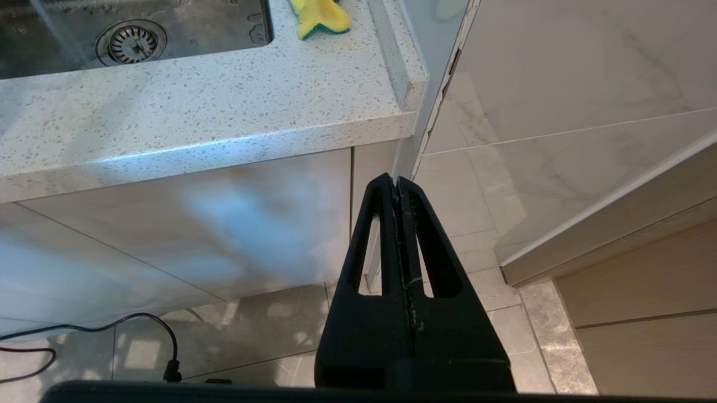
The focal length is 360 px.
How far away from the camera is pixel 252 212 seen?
0.452m

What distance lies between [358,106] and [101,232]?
34.4 centimetres

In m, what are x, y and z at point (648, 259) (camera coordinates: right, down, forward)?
(0.491, 0.095, 0.610)

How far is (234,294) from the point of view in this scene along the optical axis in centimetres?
81.0

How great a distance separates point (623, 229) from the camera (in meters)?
0.543

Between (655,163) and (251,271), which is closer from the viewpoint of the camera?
(655,163)

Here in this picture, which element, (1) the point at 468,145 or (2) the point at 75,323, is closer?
(1) the point at 468,145

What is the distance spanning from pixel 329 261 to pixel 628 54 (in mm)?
584

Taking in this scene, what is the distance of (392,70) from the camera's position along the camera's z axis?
310 mm

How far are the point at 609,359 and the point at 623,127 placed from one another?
2.059 feet

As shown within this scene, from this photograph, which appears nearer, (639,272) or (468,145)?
(468,145)

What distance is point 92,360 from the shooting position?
2.677ft

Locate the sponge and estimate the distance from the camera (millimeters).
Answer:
(320,17), 342 millimeters

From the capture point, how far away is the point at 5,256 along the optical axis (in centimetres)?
42.7

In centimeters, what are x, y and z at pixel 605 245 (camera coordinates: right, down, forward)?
(40.3, 6.9, 59.0)

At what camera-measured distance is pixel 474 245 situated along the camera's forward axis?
0.672 metres

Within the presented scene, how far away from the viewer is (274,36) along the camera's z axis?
0.366 metres

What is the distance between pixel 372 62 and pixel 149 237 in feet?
1.162
